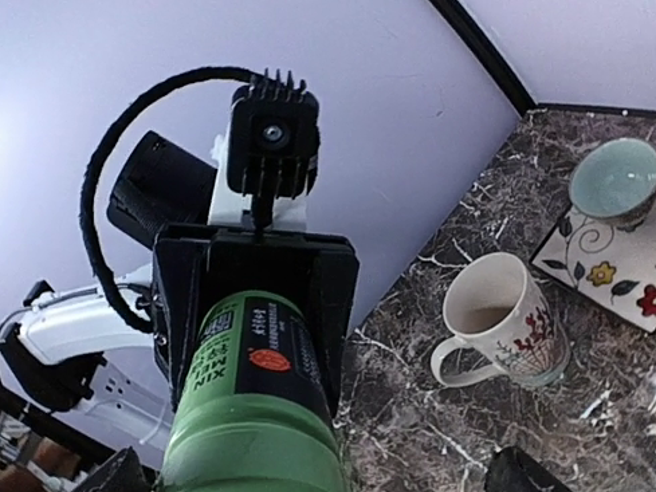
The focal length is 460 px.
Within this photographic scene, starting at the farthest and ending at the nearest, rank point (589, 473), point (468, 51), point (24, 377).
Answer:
1. point (468, 51)
2. point (24, 377)
3. point (589, 473)

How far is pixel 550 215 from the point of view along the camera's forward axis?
587 millimetres

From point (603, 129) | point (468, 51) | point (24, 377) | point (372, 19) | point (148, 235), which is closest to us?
point (148, 235)

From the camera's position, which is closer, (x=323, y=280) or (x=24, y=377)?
(x=323, y=280)

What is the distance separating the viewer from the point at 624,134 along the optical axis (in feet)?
1.818

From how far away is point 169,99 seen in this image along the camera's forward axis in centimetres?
62.3

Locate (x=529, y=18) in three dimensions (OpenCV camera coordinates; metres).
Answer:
(0.314, -0.352, 0.607)

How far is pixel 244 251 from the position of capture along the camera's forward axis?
0.210 m

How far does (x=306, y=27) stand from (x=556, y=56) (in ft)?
1.319

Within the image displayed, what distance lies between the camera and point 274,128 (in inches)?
7.21

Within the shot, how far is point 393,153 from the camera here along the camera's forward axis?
75.9cm

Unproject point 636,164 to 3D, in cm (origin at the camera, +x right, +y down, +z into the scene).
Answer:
(35.9, -9.4, 44.6)

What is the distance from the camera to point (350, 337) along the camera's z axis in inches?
29.83

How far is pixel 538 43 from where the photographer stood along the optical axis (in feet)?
2.105

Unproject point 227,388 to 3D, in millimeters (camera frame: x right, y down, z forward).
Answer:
(-26, 37, 114)

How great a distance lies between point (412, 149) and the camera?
76.8 cm

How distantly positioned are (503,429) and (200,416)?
0.438 meters

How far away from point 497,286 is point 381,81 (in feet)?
1.401

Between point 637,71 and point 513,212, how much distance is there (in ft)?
0.938

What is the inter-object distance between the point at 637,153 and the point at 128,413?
2.159 ft

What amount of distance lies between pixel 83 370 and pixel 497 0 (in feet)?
2.557

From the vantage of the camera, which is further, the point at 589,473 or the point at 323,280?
the point at 589,473

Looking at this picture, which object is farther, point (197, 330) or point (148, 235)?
point (148, 235)
